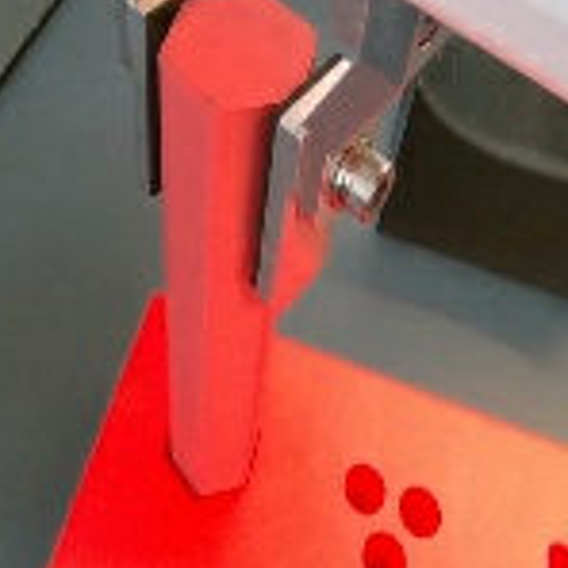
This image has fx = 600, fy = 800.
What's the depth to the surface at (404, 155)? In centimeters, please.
32.1 cm
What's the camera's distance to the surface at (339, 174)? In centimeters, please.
11.3 cm
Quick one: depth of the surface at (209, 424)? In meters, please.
0.175 m
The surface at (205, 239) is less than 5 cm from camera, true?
No
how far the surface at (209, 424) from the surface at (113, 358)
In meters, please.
0.132 m
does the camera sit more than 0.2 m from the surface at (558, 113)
Yes
